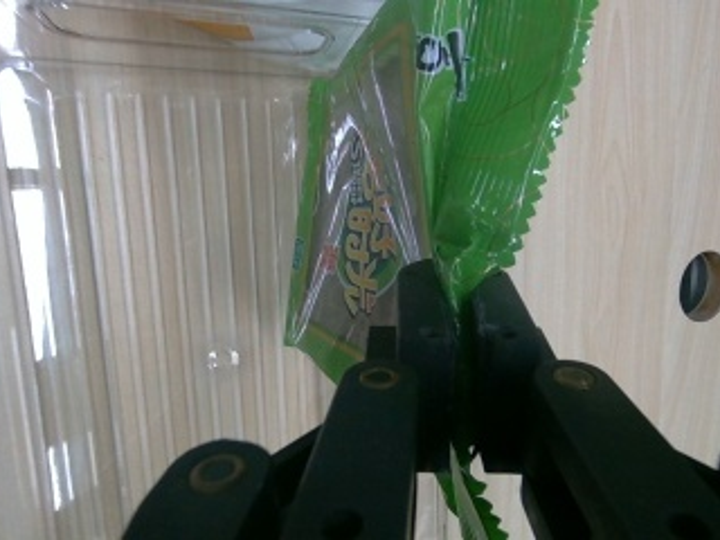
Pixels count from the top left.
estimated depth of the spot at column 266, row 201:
23.0 cm
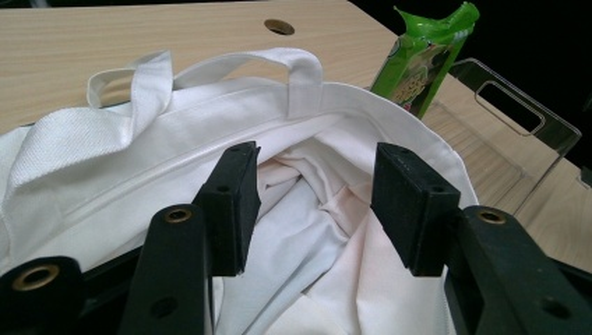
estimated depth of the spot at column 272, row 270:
19.6 cm
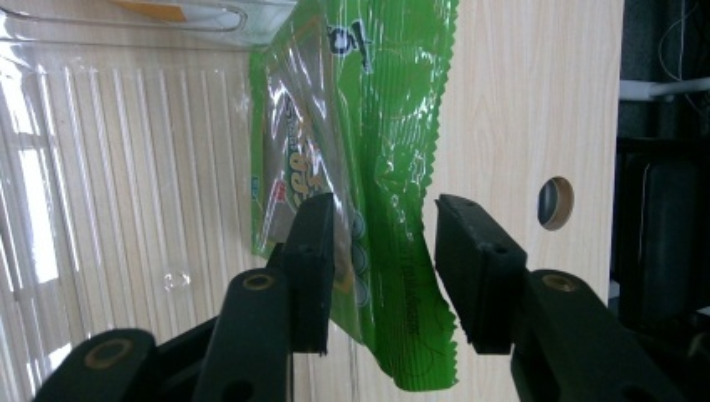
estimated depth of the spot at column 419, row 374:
7.9 cm
